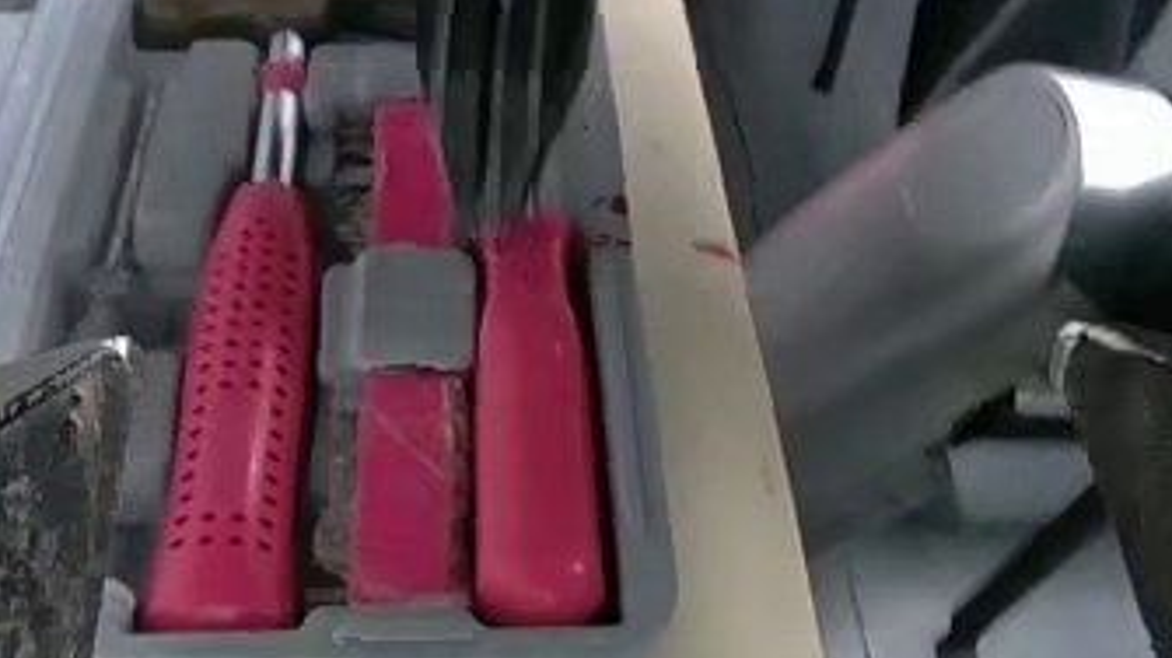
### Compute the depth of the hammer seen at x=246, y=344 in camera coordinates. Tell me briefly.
About 24.2 cm.

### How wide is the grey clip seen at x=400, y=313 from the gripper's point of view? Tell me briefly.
Approximately 2.7 cm.

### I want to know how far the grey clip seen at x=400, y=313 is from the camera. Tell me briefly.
Maybe 24.7 cm.

